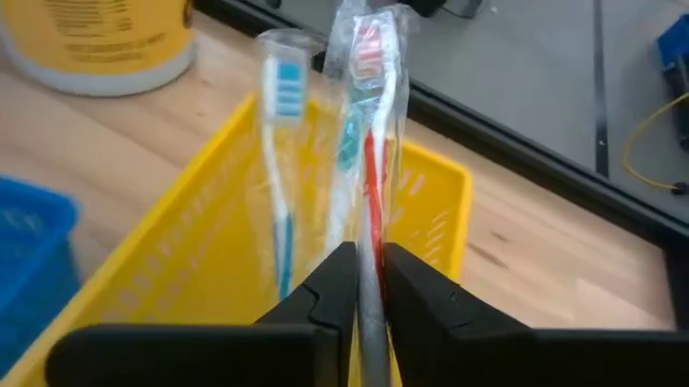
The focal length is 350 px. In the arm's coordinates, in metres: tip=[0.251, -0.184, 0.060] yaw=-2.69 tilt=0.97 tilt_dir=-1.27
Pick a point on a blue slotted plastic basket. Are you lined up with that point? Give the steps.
Blue slotted plastic basket: pixel (39, 275)
Where the gripper would land if lowered vertically: (375, 254)
Gap right in the image ≈ -0.100 m
Gap up in the image ≈ -0.007 m
Image right, in the arm's axes = (cos(yaw), sin(yaw)) = (cos(-2.69), sin(-2.69)) = (-0.900, -0.436)
Image up, in the arm's axes = (-sin(yaw), cos(yaw)) = (0.436, -0.900)
Move = gap right × image right + gap up × image up = -0.100 × (-0.900, -0.436) + (-0.007) × (0.436, -0.900) = (0.087, 0.050) m
New position = tip + move = (0.251, -0.184) + (0.087, 0.050) = (0.338, -0.134) m
Distance to move = √(0.087² + 0.050²) = 0.100 m
Lined up (within 0.02 m)? 0.100 ≥ 0.02, so no
